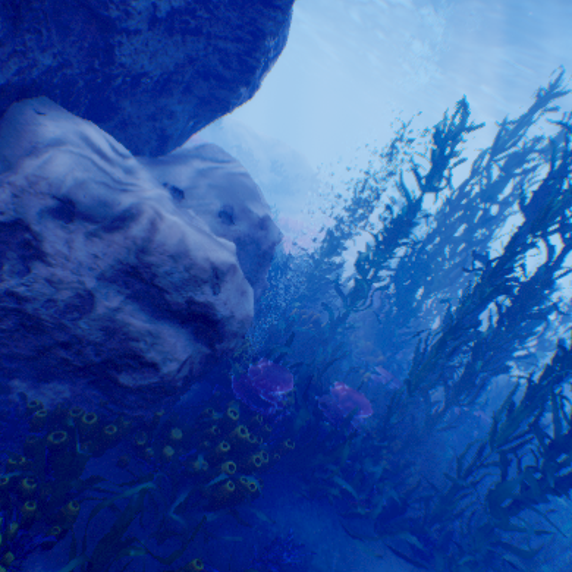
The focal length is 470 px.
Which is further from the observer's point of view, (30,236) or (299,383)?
(299,383)

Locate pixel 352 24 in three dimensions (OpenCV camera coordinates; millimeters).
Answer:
(4892, -19349, 35051)

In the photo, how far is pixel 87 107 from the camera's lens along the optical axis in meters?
6.39

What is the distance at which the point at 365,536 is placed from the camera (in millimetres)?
6708

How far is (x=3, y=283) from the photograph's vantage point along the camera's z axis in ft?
15.1

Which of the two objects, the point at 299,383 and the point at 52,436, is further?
the point at 299,383

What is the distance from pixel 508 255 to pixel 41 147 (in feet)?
20.2

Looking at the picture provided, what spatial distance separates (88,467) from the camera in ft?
17.8

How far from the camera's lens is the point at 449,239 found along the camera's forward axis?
10.6 metres

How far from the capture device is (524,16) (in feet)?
64.6

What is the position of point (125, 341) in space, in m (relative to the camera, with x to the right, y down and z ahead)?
(-1.72, 0.59, 4.96)

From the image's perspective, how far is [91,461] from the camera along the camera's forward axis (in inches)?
216

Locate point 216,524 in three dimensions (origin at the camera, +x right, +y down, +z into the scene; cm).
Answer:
(-87, 297, 579)

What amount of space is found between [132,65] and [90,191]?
213cm

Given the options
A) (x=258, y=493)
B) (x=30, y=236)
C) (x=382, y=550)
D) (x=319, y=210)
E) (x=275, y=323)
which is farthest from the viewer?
(x=319, y=210)

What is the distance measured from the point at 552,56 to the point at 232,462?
2404 cm

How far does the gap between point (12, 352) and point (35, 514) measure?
1642 mm

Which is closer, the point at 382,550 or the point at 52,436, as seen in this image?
the point at 52,436

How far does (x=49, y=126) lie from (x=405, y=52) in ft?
114

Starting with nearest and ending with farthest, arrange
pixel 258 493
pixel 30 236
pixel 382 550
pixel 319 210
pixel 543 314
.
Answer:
1. pixel 30 236
2. pixel 258 493
3. pixel 382 550
4. pixel 543 314
5. pixel 319 210

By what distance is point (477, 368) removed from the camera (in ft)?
25.4

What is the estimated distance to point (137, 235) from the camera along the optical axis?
16.0 ft

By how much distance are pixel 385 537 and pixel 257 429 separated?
2.29m
